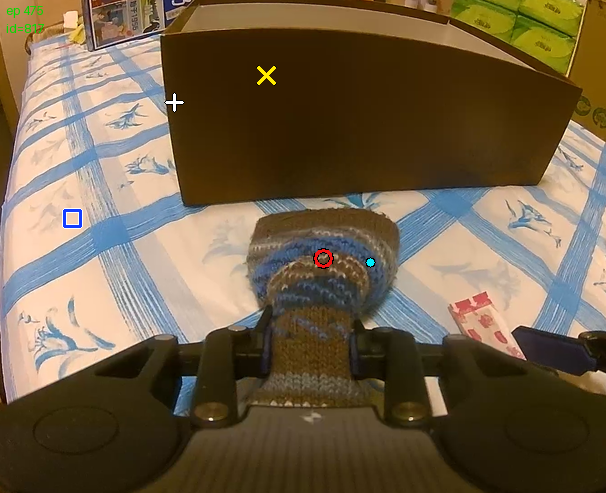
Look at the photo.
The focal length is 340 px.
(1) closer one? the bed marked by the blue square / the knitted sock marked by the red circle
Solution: knitted sock
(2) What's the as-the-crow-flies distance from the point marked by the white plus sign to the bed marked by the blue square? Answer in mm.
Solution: 123
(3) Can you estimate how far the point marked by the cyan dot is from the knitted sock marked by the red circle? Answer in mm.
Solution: 22
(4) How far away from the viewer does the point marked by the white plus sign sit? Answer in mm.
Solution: 165
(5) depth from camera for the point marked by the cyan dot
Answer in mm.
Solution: 146
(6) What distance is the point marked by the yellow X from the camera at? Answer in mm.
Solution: 164
